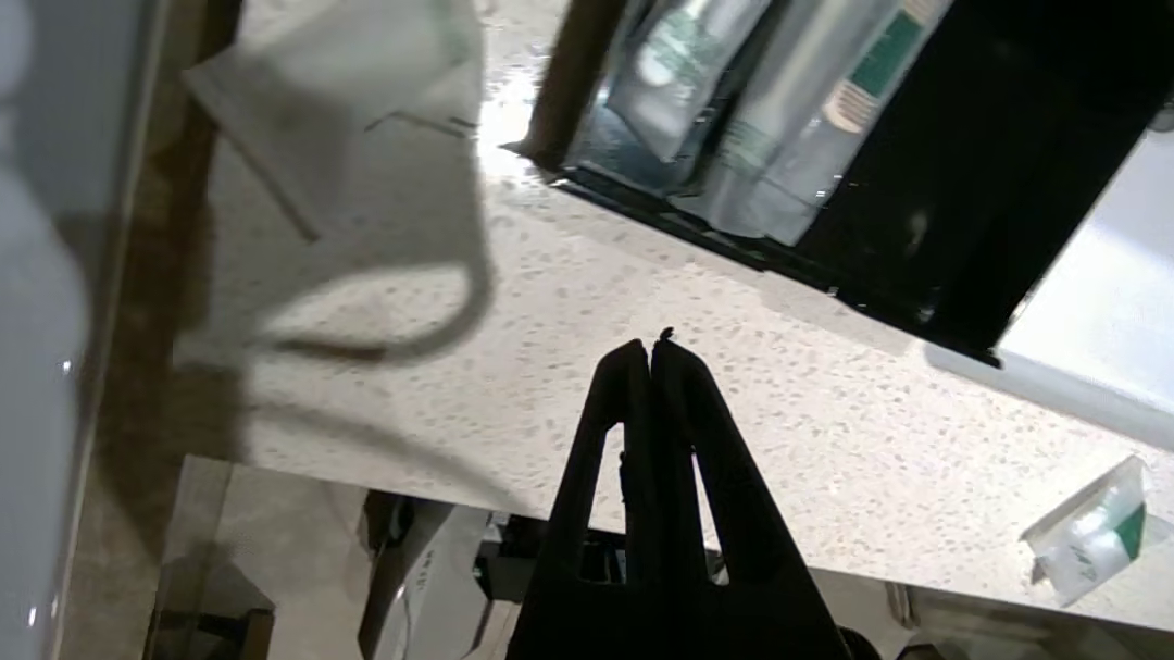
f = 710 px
Edge to edge, the packet spans 0.051 meters.
Lengthwise, the packet comes in at around 0.081 meters.
